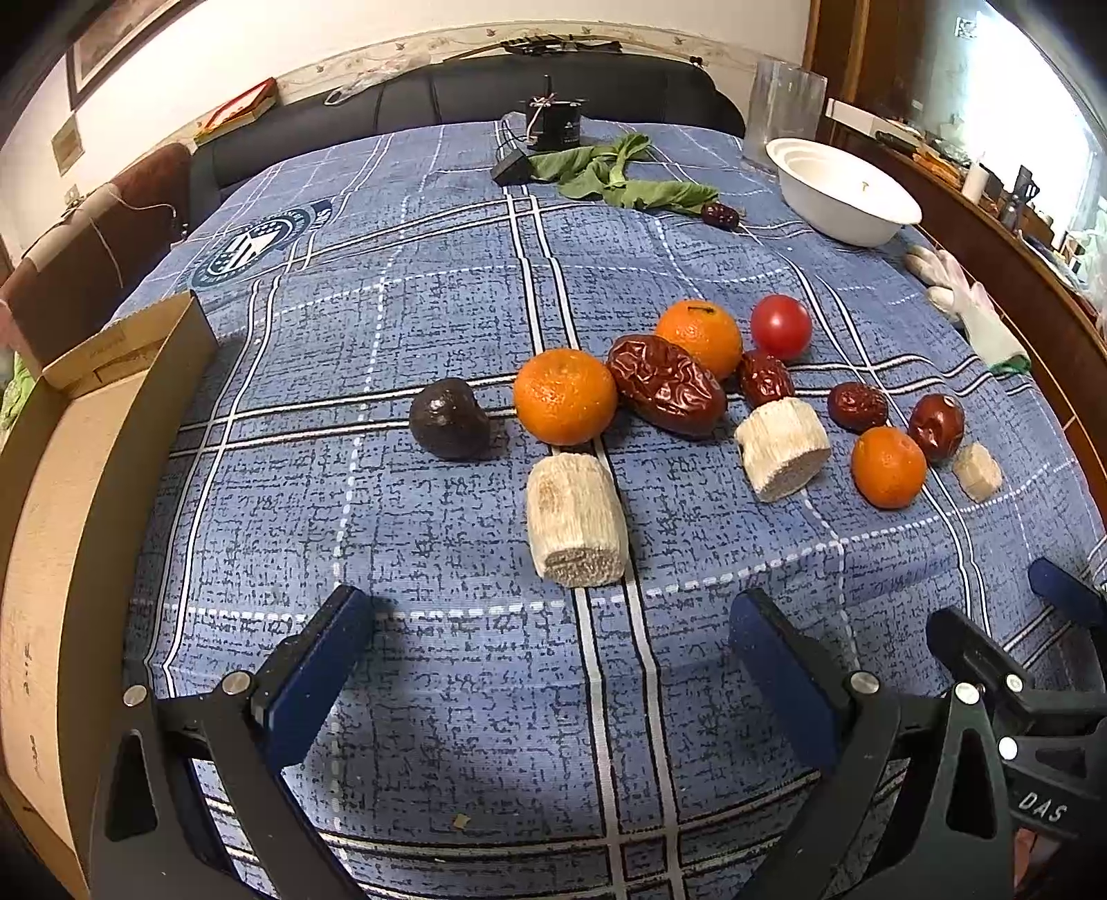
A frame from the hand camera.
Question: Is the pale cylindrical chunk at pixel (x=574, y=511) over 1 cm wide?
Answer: yes

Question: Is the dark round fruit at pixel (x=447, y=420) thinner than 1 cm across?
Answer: no

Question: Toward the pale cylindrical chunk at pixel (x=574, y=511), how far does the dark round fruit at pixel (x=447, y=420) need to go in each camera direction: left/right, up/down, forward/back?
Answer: right 3.7 cm / down 2.4 cm / back 2.6 cm

